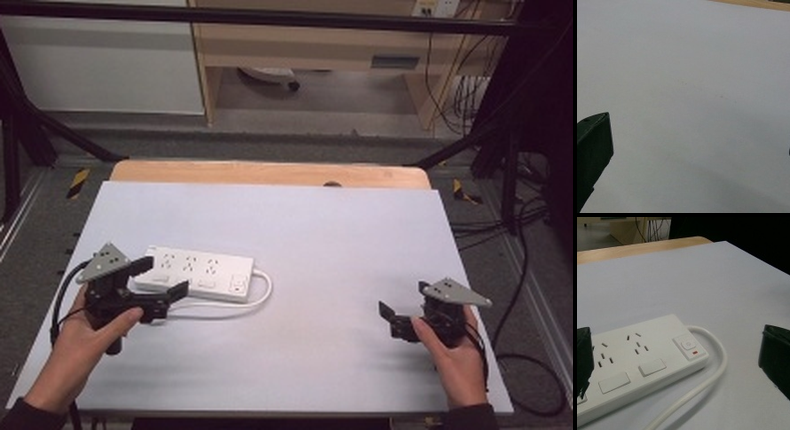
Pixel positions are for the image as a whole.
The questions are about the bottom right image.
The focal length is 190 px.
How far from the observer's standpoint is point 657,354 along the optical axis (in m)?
0.23

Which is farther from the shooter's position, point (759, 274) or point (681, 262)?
point (759, 274)

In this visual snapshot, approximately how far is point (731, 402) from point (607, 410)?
0.467ft

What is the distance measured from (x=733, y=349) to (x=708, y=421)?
0.12 m

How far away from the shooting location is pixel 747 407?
0.780 feet

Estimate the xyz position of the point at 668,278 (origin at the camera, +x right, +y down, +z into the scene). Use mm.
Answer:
(-32, -95, 409)

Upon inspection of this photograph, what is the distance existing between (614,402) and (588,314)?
0.15m

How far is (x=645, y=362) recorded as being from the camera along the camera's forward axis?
0.706 feet

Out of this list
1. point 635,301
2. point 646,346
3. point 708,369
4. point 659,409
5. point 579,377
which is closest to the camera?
point 579,377

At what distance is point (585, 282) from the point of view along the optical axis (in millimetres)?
330

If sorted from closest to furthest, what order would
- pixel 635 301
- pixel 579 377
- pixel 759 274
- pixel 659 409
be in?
pixel 579 377, pixel 659 409, pixel 635 301, pixel 759 274

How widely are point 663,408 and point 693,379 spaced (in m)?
0.06

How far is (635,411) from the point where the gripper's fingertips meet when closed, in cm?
12.7

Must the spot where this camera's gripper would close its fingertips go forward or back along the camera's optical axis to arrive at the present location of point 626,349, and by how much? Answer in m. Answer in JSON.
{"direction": "forward", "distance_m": 0.106}

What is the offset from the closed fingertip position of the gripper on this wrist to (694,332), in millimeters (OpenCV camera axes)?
(23, 7, 194)

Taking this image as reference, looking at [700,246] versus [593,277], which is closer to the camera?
[593,277]

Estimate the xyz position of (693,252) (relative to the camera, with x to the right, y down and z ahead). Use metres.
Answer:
(0.027, -0.197, 0.546)

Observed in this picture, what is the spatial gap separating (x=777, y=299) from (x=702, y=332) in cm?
24.4

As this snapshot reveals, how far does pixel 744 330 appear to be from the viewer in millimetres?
345

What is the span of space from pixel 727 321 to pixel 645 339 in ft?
0.55

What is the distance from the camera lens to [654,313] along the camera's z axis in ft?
1.04

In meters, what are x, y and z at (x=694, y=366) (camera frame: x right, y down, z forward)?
(0.013, 0.052, 0.239)

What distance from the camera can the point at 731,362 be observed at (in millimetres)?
282

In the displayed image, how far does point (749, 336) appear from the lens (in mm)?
336

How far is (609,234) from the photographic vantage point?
77.49 inches

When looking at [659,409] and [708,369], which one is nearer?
[659,409]

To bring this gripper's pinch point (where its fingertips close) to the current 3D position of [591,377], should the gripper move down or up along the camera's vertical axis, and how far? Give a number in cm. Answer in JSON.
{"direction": "down", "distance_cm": 4.7}
